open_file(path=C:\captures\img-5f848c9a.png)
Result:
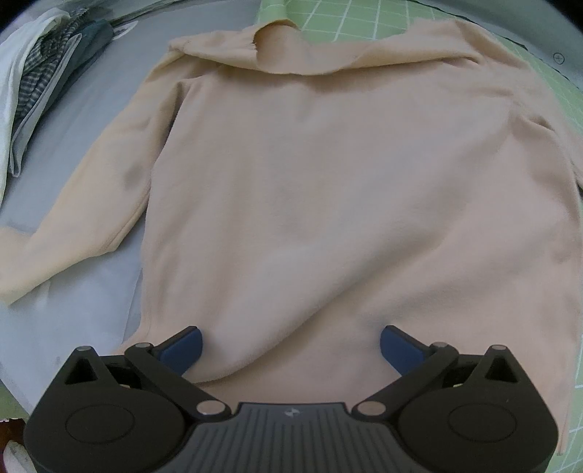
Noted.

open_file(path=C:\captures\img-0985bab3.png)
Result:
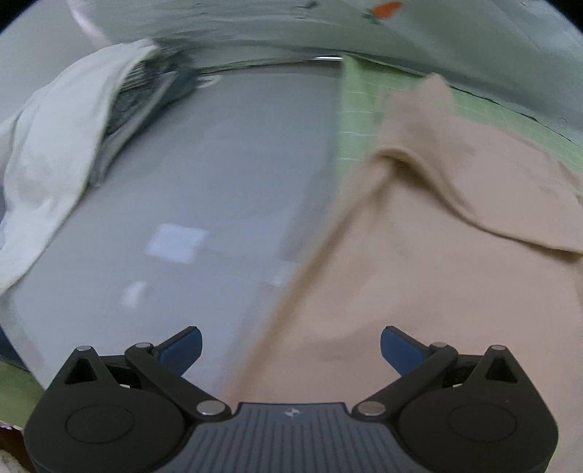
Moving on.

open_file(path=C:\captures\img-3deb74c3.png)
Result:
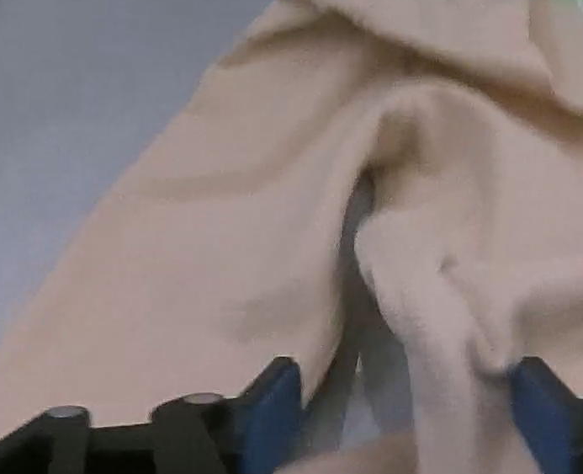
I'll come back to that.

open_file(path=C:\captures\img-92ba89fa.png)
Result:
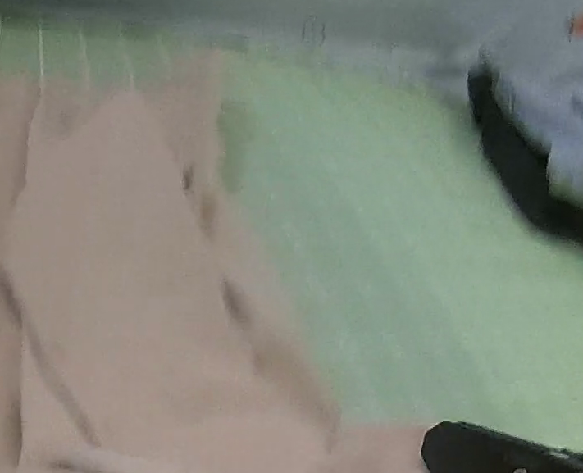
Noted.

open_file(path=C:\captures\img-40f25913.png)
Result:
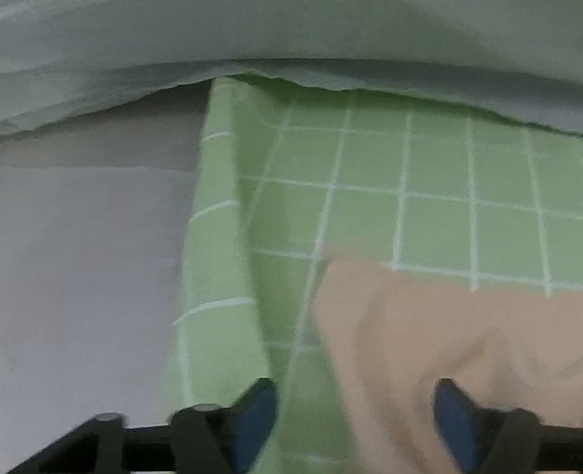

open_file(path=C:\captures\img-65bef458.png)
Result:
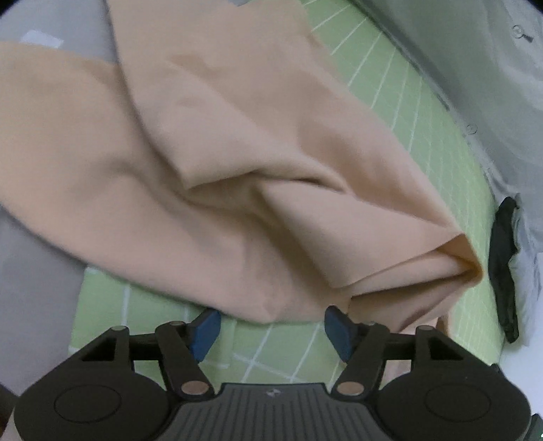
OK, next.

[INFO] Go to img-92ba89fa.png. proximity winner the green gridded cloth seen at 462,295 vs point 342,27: the green gridded cloth seen at 462,295
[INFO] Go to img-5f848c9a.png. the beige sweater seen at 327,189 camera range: 15.6 cm
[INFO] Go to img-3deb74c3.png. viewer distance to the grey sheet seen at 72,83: 28.0 cm
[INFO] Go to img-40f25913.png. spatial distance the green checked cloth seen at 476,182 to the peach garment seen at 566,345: 10.6 cm
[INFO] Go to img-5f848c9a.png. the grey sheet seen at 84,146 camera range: 23.0 cm
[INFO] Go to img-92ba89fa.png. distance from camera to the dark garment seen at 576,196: 52.4 cm
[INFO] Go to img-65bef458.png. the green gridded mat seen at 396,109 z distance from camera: 25.3 cm
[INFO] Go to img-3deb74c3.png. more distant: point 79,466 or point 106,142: point 106,142
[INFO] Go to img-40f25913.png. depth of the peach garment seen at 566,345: 16.8 cm
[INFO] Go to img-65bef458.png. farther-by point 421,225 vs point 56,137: 4.5 cm
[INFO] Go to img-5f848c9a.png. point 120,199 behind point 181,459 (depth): 15.5 cm
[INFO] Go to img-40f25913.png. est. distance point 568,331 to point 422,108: 17.0 cm
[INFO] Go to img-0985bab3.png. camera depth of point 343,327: 19.8 cm
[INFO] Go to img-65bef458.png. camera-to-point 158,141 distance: 11.7 cm
